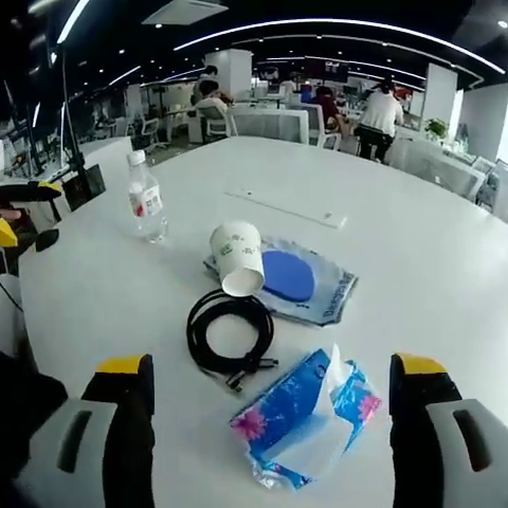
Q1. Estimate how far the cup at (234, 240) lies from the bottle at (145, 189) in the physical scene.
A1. ~201 mm.

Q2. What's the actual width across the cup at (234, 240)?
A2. ~58 mm.

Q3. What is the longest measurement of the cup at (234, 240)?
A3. ~103 mm.

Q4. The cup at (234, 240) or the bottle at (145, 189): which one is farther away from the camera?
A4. The bottle.

